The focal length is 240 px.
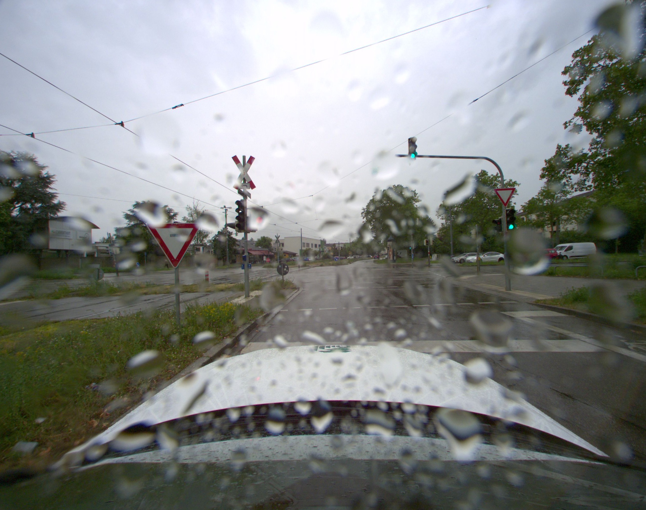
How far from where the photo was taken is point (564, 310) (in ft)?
20.0

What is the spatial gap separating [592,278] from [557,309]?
740 centimetres

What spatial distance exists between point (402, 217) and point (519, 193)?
73.5ft

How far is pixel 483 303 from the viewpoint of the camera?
714 centimetres

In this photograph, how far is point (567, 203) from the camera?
120 feet

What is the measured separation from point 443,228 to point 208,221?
46004 millimetres

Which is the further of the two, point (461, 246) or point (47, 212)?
point (461, 246)

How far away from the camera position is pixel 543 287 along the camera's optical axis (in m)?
9.19

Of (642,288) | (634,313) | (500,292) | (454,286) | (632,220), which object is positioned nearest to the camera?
(634,313)

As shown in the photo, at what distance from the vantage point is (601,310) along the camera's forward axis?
5.57 metres

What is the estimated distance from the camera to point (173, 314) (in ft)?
18.7

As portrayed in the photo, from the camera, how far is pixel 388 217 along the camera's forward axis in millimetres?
49121

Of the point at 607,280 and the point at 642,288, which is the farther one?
the point at 607,280

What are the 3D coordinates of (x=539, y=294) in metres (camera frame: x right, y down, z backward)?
(7.15, 1.35, -8.13)

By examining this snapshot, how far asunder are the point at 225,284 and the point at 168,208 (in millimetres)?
69029

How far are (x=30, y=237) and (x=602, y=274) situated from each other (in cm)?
6110

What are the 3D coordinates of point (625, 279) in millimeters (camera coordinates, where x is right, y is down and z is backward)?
(12139, 1026, -9832)

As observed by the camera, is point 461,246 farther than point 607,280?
Yes

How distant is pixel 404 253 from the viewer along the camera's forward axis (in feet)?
256

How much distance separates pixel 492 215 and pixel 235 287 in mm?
39304

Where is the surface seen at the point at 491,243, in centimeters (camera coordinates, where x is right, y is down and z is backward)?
(3685, -223, -5449)

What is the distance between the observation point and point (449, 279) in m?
13.8

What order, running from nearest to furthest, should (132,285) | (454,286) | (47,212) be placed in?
(454,286)
(132,285)
(47,212)
